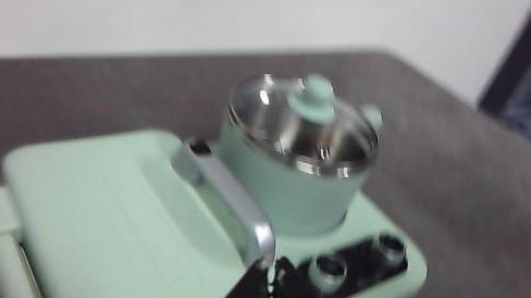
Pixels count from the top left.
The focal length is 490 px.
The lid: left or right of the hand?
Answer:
Right, as far as I can tell.
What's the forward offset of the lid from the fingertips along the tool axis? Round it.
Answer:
0.35 m along the approach axis.
